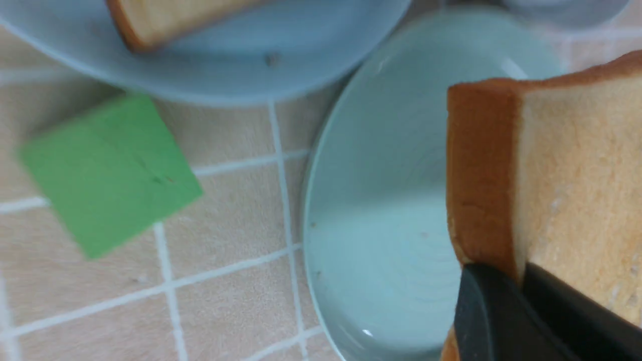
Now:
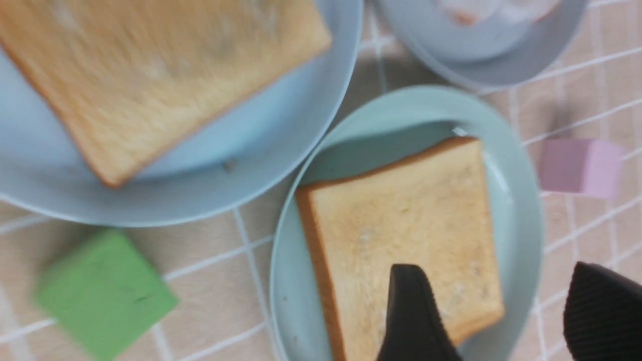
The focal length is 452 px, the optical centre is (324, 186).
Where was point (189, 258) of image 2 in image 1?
[213, 158]
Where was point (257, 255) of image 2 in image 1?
[288, 169]
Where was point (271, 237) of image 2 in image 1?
[307, 151]
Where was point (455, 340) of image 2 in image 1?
hidden
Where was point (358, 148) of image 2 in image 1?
[412, 71]
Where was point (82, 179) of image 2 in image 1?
[104, 29]
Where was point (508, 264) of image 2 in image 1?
hidden
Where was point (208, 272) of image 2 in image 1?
[232, 178]
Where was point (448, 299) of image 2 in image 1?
hidden
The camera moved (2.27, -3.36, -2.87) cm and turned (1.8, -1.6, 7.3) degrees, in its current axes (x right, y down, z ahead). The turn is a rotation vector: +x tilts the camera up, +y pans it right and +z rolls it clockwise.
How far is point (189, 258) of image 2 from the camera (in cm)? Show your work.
Same point in image 1: (213, 158)
Lens distortion: small
Corrected for the turn = (213, 158) rotated by (-1.8, 1.6, -7.3) degrees = (225, 186)
Shift in y = 186 − 258 = -72 px
Pixels from centre = 186 − 186 = 0 px
Depth = (focal length × move down − pixels from centre × move ahead) / shift = (452 × (-3.36) − 0 × (-2.87)) / (-72) = (-1518.72 − 0) / (-72) = -1518.72 / (-72) = 21.1 cm
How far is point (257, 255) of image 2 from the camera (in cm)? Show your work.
Same point in image 1: (288, 169)
Lens distortion: small
Corrected for the turn = (288, 169) rotated by (-1.8, 1.6, -7.3) degrees = (300, 187)
Shift in y = 187 − 255 = -68 px
Pixels from centre = 187 − 186 = 1 px
Depth = (focal length × move down − pixels from centre × move ahead) / shift = (452 × (-3.36) − 1 × (-2.87)) / (-68) = (-1518.72 − (-2.87)) / (-68) = -1515.85 / (-68) = 22.3 cm
